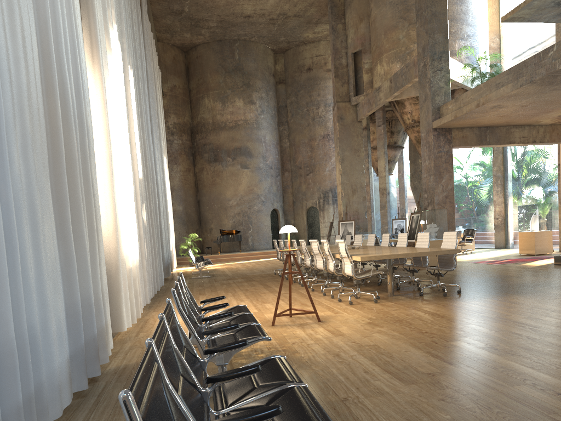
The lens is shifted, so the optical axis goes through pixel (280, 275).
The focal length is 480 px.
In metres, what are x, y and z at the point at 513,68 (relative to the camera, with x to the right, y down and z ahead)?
(5.07, -4.51, 10.47)

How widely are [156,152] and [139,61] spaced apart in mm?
3542

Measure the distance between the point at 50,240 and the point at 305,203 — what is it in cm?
2502

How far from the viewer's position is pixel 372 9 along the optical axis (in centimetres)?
1800

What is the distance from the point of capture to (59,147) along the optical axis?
11.6 ft

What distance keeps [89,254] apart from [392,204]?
41536 millimetres

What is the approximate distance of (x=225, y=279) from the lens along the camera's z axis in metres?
13.7

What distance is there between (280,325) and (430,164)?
9.66m

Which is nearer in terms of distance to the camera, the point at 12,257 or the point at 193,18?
the point at 12,257

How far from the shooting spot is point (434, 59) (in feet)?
44.4

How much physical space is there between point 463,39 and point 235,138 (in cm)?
1284

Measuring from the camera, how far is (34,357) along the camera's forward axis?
2.79 m

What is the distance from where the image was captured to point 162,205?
14749 mm

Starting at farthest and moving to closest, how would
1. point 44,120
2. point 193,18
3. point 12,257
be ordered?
1. point 193,18
2. point 44,120
3. point 12,257

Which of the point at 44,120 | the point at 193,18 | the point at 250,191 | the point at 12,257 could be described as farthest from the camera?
the point at 250,191

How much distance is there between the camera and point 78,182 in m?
3.95

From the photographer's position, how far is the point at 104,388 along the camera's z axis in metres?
3.99

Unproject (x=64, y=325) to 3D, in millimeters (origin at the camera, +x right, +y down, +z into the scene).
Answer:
(-1547, 359, 3447)

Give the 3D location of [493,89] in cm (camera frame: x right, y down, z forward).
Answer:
(496, -434, 1120)

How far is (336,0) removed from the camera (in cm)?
1993

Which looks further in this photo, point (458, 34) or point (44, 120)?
point (458, 34)

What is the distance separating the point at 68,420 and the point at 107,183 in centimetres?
343
